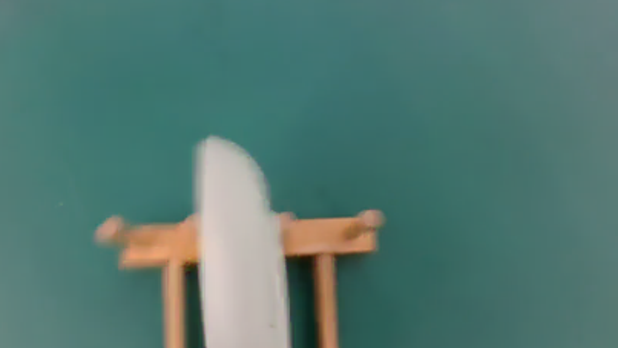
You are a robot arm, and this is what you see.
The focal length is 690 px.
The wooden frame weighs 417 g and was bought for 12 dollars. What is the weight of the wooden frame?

417 g

Estimate the distance that separates the surface at (246,319) and the spot located at (241,282). I need it in mm.

Straight line: 14 mm.

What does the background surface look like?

A plain teal-green surface

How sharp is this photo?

Quite blurry

From this vantage point, how far off is the spot located at (241,282) (mm)?

228 mm, roughly.

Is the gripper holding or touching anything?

It's not clear, though a smooth white object with a rounded tip is in view in front of a wooden frame.

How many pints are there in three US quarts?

Three US quarts is six US pints.

Verify: the surface at (247,54) has smaller depth from the camera than the surface at (246,319). Return a boolean.

False

What's the distance to the rack located at (333,236) from the camera position (mm)?

About 434 mm.

